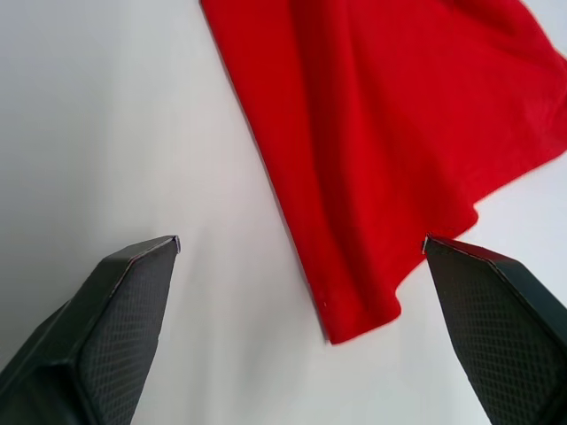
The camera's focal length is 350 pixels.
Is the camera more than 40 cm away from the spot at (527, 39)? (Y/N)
N
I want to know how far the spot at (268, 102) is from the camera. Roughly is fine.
Close to 14 cm.
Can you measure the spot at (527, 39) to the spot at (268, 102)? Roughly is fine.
Just about 20 cm.
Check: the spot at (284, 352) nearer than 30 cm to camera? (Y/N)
Y
